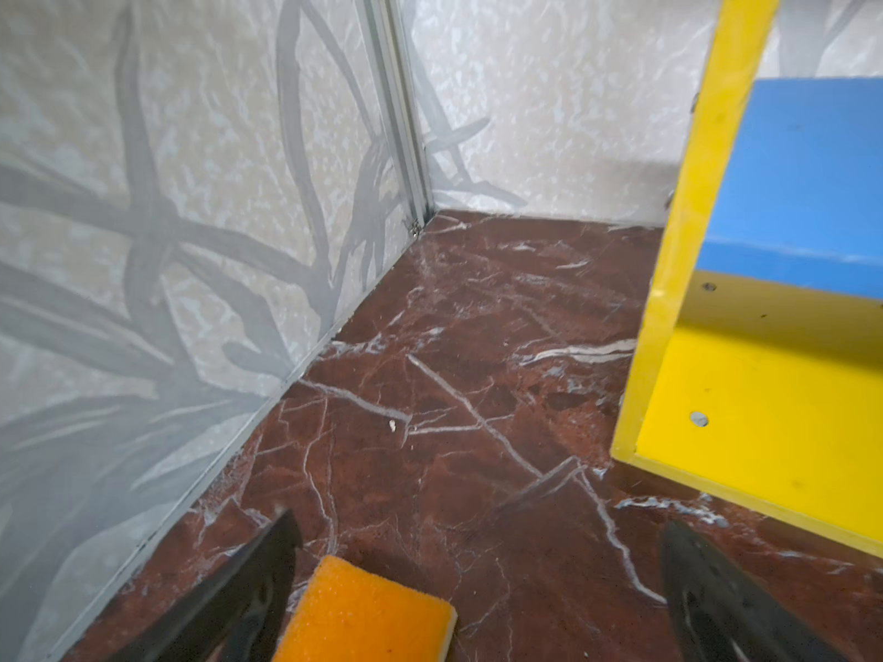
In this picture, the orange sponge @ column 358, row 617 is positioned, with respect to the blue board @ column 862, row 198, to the left.
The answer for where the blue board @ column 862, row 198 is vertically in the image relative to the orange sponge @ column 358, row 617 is up.
